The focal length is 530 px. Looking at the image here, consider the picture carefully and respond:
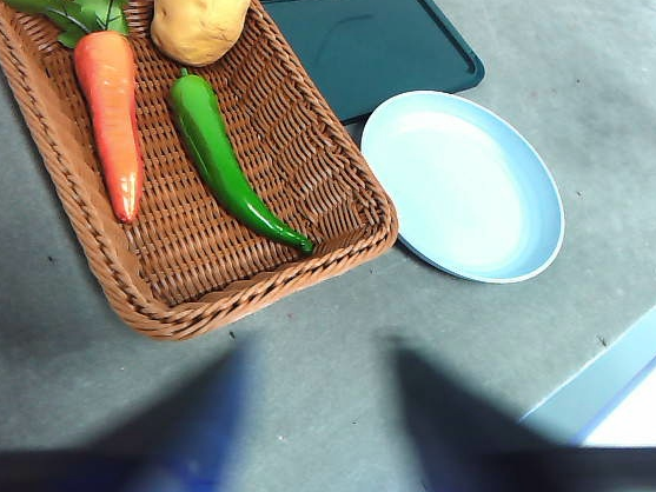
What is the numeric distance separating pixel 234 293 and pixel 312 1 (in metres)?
0.37

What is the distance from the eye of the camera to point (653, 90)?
0.71m

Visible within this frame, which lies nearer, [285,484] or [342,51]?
[285,484]

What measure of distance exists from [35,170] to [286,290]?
0.20m

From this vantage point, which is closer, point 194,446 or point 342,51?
point 194,446

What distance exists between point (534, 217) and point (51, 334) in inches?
15.88

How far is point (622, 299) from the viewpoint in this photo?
0.50 meters

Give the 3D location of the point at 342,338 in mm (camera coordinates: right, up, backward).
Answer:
(10, -66, -382)

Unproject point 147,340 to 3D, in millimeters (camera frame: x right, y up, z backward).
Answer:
(-113, -59, -335)

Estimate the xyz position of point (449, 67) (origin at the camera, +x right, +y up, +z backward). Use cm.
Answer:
(13.0, 19.1, -57.3)

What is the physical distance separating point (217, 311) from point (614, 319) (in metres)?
0.37

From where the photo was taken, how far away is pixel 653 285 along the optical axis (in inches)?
20.61

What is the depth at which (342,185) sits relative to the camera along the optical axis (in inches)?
15.11

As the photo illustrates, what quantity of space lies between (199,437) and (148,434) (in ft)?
0.07

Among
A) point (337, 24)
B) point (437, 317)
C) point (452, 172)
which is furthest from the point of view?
point (337, 24)

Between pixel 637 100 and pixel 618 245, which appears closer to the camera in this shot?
pixel 618 245

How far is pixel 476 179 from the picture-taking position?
19.88 inches

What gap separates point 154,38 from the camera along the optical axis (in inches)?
16.22

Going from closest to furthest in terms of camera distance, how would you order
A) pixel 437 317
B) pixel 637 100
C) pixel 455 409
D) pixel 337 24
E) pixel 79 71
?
pixel 455 409, pixel 79 71, pixel 437 317, pixel 337 24, pixel 637 100

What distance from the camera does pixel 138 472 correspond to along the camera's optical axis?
0.08 metres

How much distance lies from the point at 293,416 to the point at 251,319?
0.07 m

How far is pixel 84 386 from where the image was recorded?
312 millimetres

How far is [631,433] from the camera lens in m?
0.43
